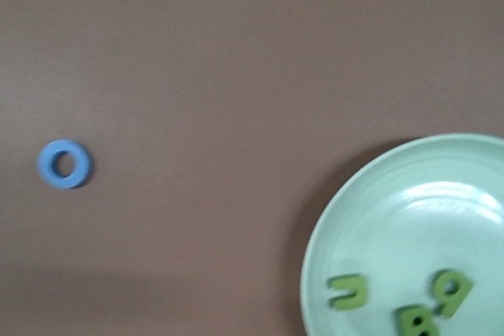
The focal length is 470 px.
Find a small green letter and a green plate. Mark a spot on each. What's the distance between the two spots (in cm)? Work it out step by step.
Small green letter: at (352, 283), depth: about 31.9 cm
Green plate: at (474, 205), depth: about 32.0 cm
Offset in the image plane: about 10.1 cm
Depth offset = 32.0 - 31.9 = 0.1 cm
Total distance = sqrt(offset in the image plane^2 + depth offset^2) = sqrt(10.1^2 + 0.1^2) = 10.1 cm
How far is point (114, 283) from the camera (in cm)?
33.1
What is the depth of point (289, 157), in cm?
32.1
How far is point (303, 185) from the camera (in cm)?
32.3
